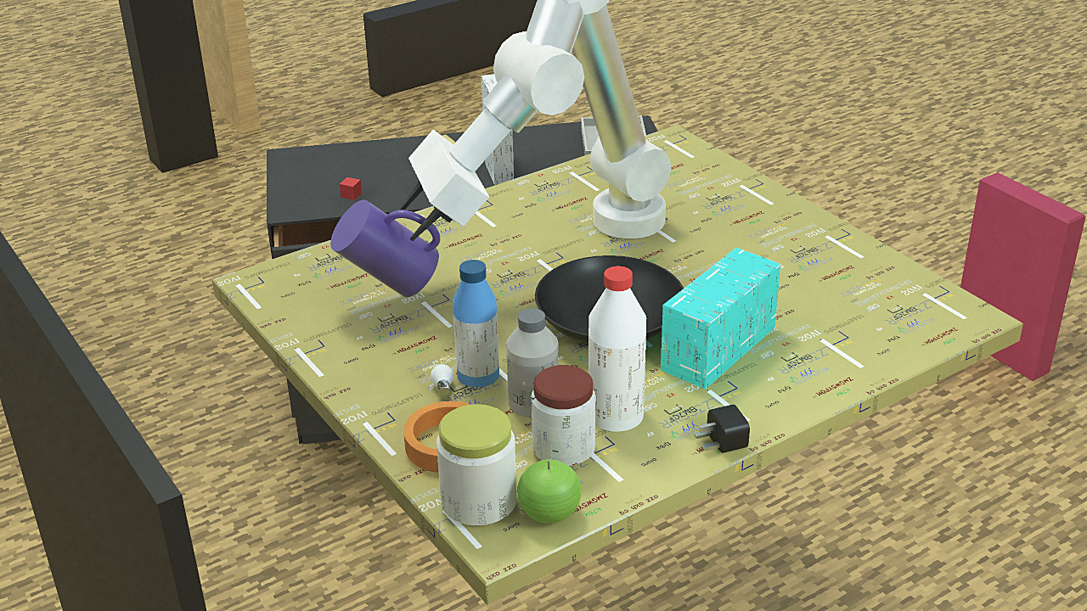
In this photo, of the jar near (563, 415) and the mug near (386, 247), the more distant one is the mug.
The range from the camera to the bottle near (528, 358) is 1.5 meters.
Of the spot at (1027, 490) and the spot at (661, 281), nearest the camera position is the spot at (661, 281).
